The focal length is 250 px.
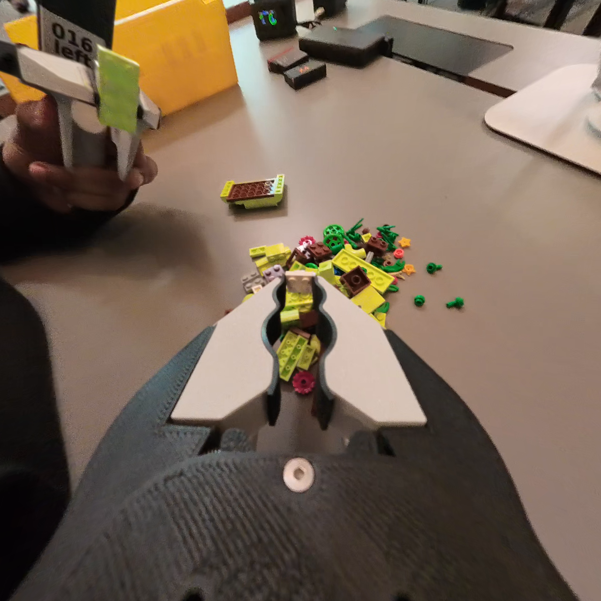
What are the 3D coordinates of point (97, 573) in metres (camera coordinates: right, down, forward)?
(-0.031, 0.042, 0.038)

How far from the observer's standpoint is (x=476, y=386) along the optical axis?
156mm

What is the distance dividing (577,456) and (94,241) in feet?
1.380

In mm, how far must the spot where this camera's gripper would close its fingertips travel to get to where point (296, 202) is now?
136

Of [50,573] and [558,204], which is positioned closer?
[50,573]

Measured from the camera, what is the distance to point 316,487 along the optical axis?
4.9 centimetres

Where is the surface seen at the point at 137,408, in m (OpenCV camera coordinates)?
(-0.043, 0.028, 0.066)

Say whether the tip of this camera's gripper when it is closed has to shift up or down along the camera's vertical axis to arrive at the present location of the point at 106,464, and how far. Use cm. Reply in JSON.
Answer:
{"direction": "down", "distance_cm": 5.0}

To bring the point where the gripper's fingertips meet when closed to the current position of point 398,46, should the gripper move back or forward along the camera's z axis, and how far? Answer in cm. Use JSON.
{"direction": "forward", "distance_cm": 23.8}

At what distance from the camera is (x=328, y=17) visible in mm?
494

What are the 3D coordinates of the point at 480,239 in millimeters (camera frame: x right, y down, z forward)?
(148, -50, 206)

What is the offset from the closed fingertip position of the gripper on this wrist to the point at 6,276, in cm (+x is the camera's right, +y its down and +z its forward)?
(-30.8, -1.0, 11.1)

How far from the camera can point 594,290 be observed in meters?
0.173

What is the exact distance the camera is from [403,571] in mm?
39

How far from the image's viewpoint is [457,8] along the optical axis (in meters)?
2.028

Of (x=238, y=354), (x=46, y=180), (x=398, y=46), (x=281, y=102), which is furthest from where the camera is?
(x=398, y=46)

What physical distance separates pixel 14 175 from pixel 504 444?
41.9cm

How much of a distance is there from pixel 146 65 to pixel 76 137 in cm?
22.9

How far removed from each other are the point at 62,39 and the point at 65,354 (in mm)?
251

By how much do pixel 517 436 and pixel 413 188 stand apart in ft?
0.695

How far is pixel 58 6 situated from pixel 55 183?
126mm

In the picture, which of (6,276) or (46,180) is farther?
(6,276)

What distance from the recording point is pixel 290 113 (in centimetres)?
34.1

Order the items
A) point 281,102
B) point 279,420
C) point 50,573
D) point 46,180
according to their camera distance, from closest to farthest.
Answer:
point 50,573 < point 279,420 < point 46,180 < point 281,102

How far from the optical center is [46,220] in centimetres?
25.4

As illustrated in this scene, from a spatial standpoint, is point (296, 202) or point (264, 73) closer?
point (296, 202)

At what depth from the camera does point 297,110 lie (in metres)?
0.344
